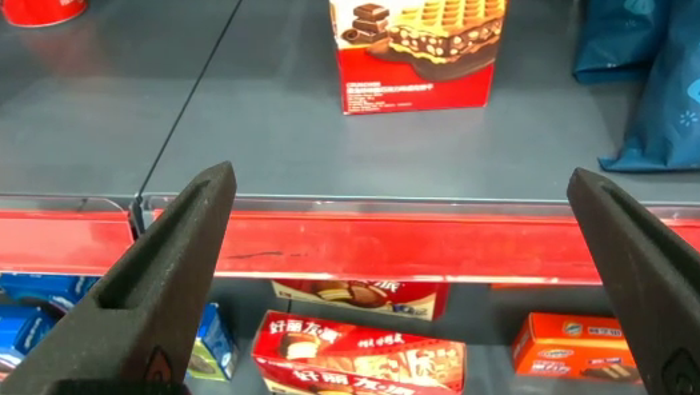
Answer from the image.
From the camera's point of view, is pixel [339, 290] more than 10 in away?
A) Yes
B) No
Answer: A
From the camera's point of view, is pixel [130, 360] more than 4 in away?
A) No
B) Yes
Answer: A
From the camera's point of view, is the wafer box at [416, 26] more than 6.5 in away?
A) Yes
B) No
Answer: A
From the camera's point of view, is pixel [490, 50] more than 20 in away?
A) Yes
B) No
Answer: B
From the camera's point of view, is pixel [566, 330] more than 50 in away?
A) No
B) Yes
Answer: A
